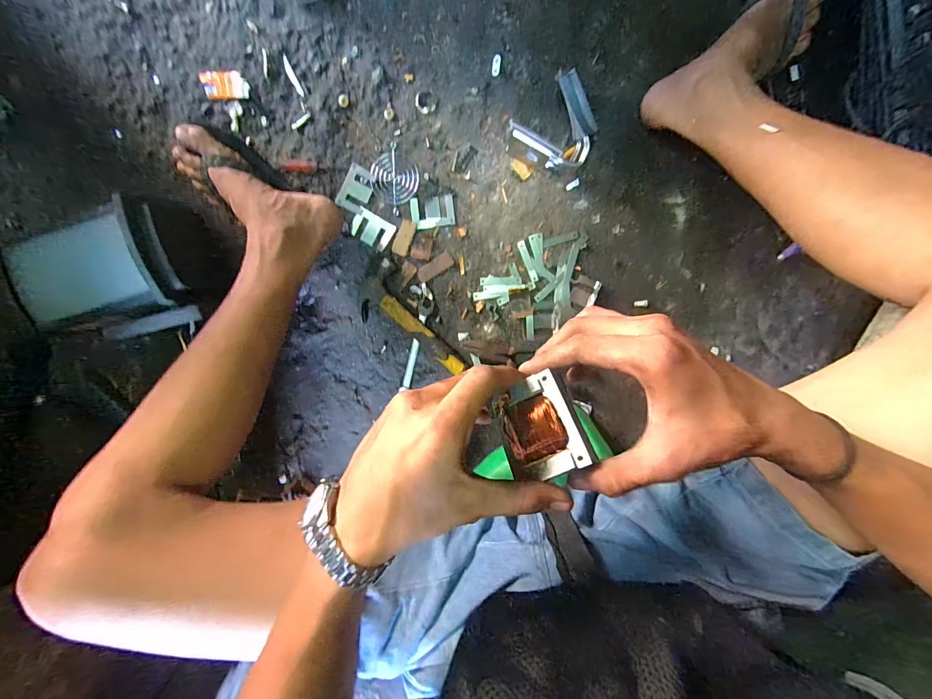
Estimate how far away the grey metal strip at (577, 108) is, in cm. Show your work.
Endpoints: (568, 69), (586, 136)
Actual size ≈ 9.3 cm
Size in the image = √((586 - 568)² + (136 - 69)²) = 69 px
Focal length ≈ 390 px
Distance = focal length × actual size / size in the image = 390 × 9.3 / 69 = 52.6 cm
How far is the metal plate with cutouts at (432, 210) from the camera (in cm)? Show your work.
Endpoints: (410, 215), (455, 210)
Actual size ≈ 6.9 cm
Size in the image = √((455 - 410)² + (215 - 210)²) = 45 px
Distance = focal length × actual size / size in the image = 390 × 6.9 / 45 = 59.8 cm
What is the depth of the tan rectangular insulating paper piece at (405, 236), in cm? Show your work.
Endpoints: (409, 220), (397, 255)
Actual size ≈ 5.7 cm
Size in the image = √((409 - 397)² + (255 - 220)²) = 37 px
Distance = focal length × actual size / size in the image = 390 × 5.7 / 37 = 60.1 cm
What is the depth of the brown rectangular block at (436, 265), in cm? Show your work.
Endpoints: (418, 279), (452, 256)
Actual size ≈ 6.5 cm
Size in the image = √((452 - 418)² + (279 - 256)²) = 41 px
Distance = focal length × actual size / size in the image = 390 × 6.5 / 41 = 61.8 cm
